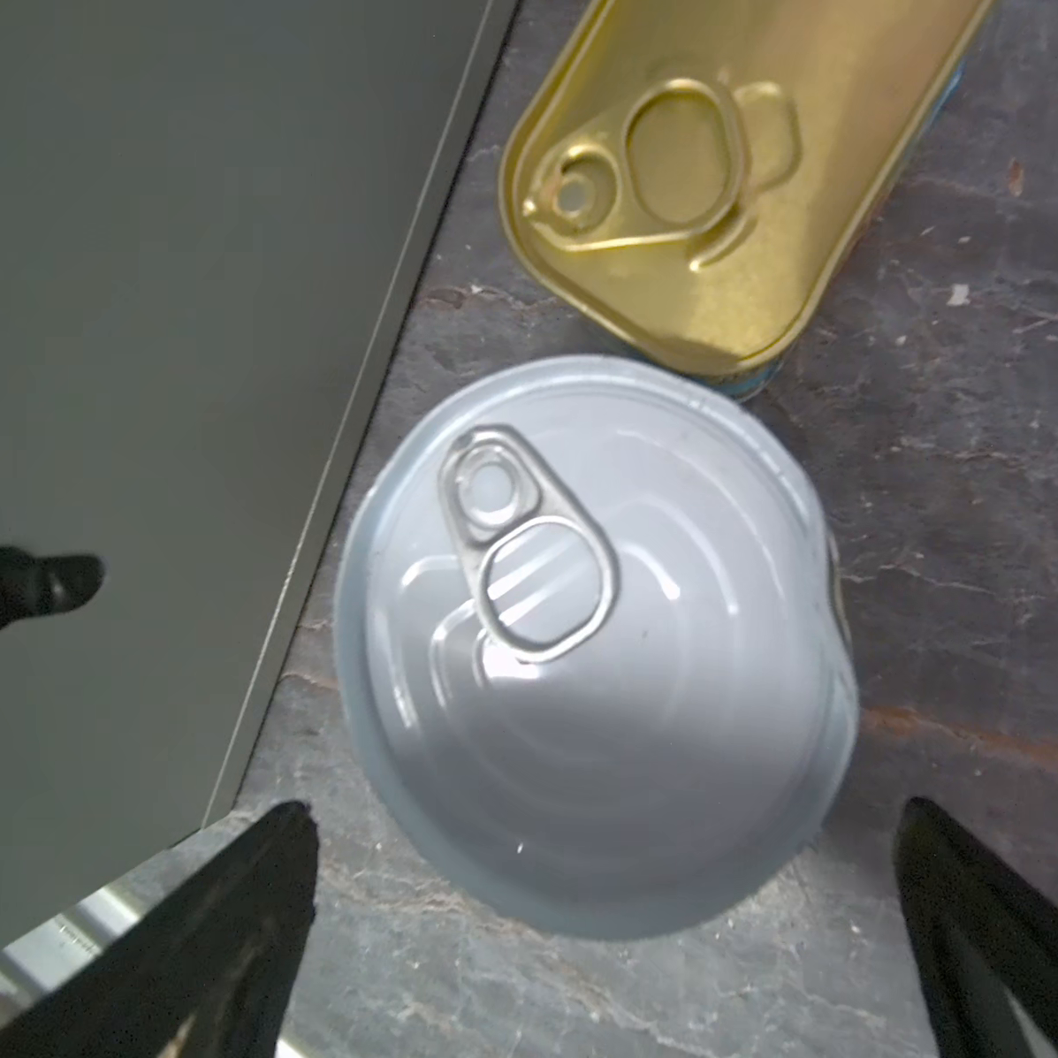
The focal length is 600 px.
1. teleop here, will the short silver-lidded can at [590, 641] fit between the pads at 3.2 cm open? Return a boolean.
false
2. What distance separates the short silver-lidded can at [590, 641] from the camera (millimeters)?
Estimated at 84 mm.
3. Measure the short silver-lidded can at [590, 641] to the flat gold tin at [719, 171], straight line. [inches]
It comes to 2.7 in.
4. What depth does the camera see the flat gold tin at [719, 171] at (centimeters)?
It's roughly 9.1 cm from the lens.
